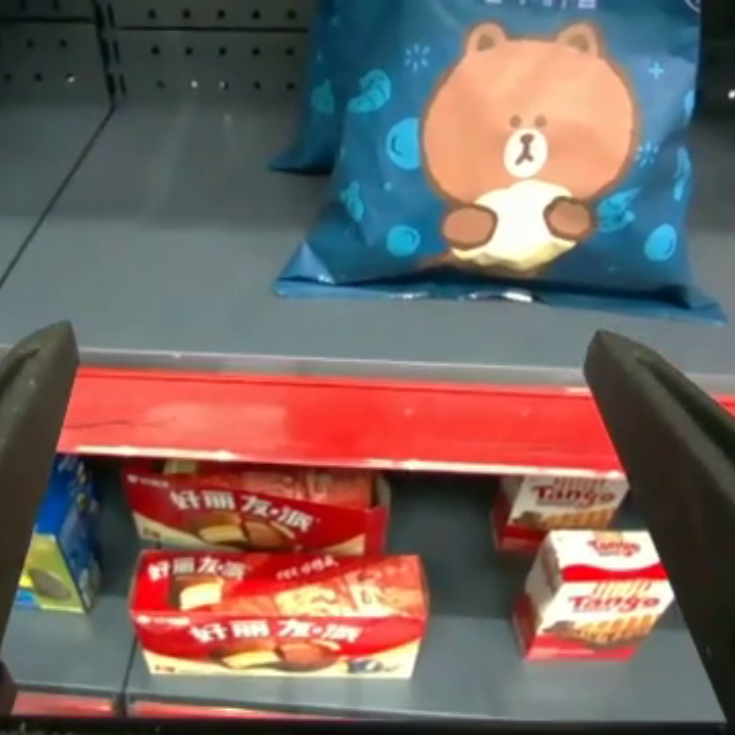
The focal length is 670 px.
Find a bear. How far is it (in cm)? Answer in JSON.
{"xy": [529, 115], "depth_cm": 26.6}
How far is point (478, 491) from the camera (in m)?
0.708
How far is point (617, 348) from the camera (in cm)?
11.3
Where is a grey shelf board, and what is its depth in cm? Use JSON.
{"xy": [176, 225], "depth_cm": 38.2}
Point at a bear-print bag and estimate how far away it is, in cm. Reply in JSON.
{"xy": [511, 170], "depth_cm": 27.3}
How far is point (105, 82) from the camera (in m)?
0.514
